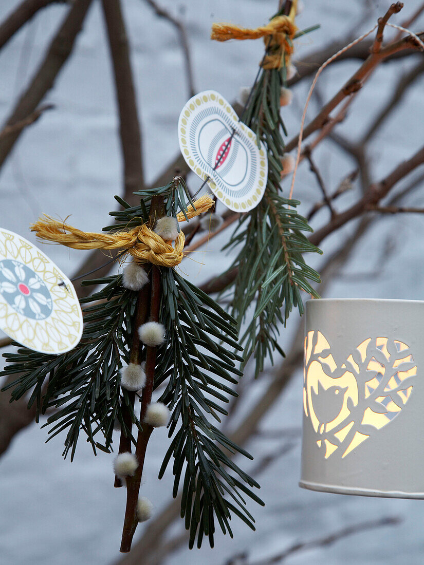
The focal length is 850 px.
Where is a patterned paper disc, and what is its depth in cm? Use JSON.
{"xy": [223, 151], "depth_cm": 42.9}
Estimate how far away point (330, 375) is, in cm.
40.8
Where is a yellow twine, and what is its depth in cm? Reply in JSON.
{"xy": [124, 240], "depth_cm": 37.3}
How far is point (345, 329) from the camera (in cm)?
40.6
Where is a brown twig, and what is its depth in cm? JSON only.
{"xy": [145, 396], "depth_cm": 37.3}
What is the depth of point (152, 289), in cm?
38.1
